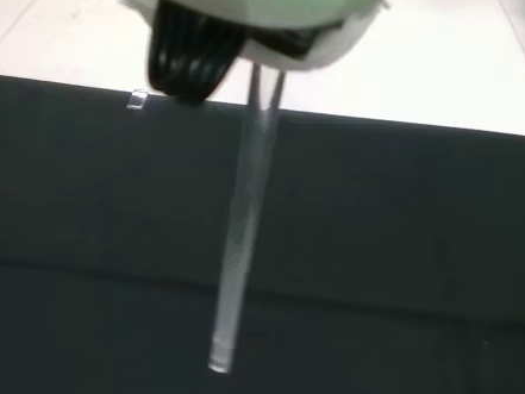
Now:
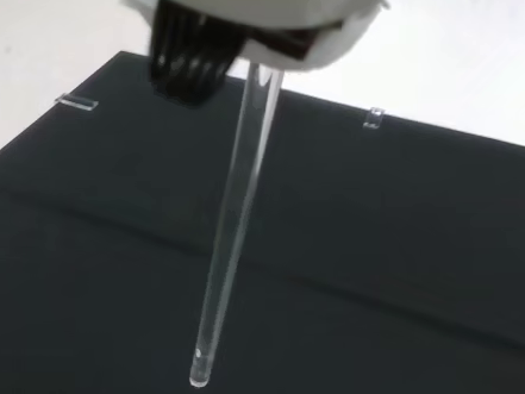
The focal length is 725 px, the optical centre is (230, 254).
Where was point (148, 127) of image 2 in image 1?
out of view
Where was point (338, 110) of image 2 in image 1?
[102, 95]
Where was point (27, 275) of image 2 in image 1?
out of view
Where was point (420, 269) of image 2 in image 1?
[184, 239]
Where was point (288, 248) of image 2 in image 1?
[50, 238]
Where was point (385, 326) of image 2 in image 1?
[149, 299]
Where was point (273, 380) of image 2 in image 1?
[34, 372]
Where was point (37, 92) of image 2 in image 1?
out of view
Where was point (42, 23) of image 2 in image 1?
out of view
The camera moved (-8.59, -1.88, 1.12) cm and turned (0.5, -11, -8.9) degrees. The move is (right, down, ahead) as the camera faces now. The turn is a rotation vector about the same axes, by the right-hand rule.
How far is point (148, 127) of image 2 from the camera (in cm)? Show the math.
In image 1: out of view, so can't triangulate
Estimated depth ~ 83.2 cm
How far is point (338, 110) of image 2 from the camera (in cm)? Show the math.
In image 1: (102, 95)
Lens distortion: small
Corrected for the turn = (102, 95) rotated by (-0.5, 11, 8.9) degrees = (267, 97)
Disparity in x = 267 - 338 = -71 px
Pixels from centre = 267 - 230 = 37 px
Depth = (focal length * move right - pixels from centre * move ahead) / disparity = (725 * (-8.59) - 37 * 1.12) / (-71) = (-6227.75 - 41.44) / (-71) = -6269.19 / (-71) = 88.3 cm
